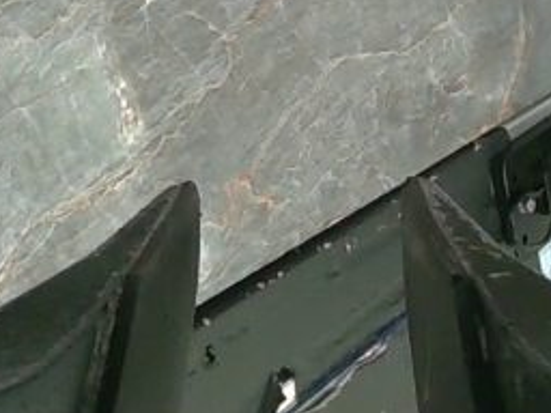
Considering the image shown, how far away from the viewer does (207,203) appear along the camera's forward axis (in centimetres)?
34.9

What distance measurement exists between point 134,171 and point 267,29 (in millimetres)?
92

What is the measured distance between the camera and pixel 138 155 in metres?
0.323

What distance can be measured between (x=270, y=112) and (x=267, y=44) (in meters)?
0.030

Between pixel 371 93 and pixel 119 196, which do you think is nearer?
pixel 119 196

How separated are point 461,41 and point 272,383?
8.72 inches

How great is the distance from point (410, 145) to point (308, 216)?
84mm

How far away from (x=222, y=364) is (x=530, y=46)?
0.300 meters

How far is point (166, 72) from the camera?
32.9cm

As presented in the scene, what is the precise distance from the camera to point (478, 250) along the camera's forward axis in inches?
4.28

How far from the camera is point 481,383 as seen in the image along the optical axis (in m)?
0.088

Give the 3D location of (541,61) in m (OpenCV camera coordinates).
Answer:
(0.174, -0.095, 0.538)

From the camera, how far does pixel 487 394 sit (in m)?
0.086

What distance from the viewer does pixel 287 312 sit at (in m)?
0.385

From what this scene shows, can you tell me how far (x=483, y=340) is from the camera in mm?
88

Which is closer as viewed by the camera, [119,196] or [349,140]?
[119,196]

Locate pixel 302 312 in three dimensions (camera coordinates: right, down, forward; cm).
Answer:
(1.2, 4.7, 39.2)

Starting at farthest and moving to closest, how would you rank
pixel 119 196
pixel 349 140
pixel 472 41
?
pixel 472 41 > pixel 349 140 > pixel 119 196

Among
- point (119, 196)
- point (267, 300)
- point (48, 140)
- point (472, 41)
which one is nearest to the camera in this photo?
point (48, 140)

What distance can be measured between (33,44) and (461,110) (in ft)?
0.876

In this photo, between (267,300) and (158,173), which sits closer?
(158,173)

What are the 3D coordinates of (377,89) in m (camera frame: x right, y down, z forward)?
(0.052, -0.059, 0.420)

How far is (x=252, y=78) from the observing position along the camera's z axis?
1.184 ft
